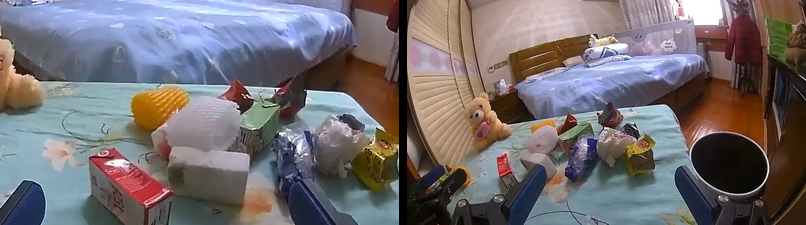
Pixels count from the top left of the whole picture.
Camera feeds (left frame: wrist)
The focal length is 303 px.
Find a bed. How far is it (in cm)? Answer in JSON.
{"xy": [173, 33], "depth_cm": 79.2}
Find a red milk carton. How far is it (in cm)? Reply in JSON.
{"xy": [131, 192], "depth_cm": 26.6}
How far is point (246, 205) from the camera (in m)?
0.31
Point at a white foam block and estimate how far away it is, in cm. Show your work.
Pixel: (209, 174)
Endpoints: (167, 168), (247, 180)
Span in the image = √((247 − 167)² + (180 − 168)²) = 81 px
Physical span ≈ 8.4 cm
Depth = focal length × physical span / span in the image = 303 × 8.4 / 81 = 31.4 cm
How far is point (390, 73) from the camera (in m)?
2.02
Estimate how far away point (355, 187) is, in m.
0.32
